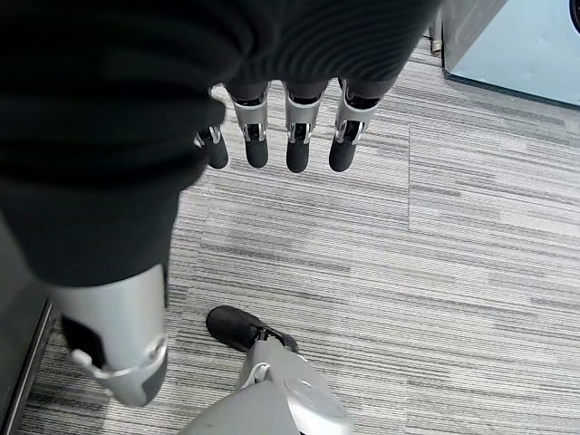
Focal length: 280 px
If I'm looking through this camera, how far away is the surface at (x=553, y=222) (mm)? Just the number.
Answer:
710
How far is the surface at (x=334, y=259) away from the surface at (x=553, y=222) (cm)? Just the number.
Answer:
57.3
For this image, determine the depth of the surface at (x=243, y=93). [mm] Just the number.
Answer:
117
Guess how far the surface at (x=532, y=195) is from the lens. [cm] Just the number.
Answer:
72.7
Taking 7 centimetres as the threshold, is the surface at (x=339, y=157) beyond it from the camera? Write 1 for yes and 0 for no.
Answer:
1
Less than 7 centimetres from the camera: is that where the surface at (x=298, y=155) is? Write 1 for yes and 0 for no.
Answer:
0
